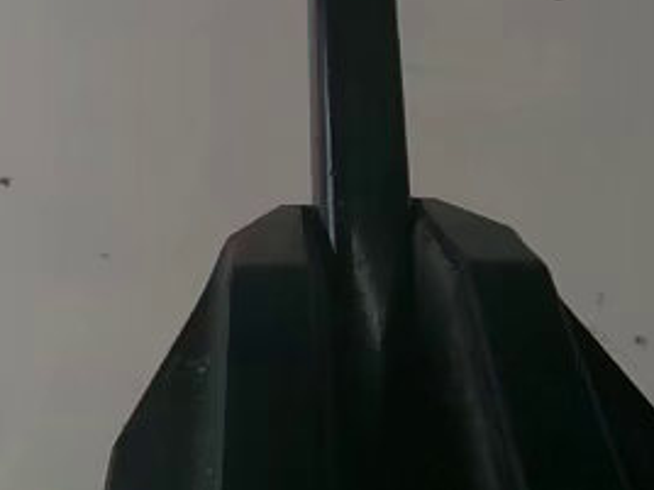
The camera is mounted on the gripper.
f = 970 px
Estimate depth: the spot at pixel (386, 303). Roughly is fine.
0.09 meters

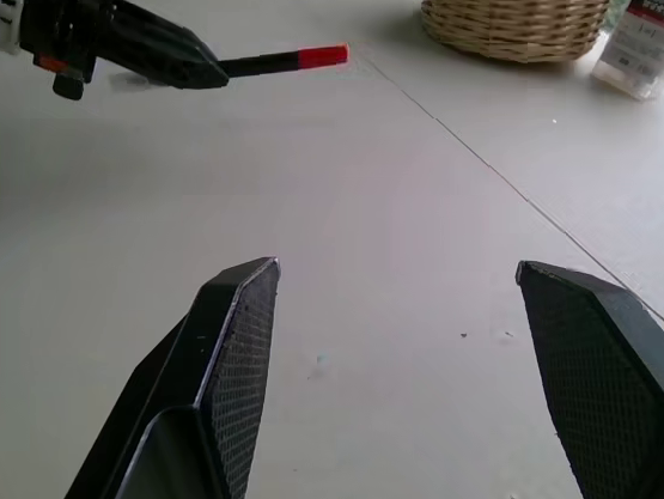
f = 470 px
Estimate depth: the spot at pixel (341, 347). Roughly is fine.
0.24 meters

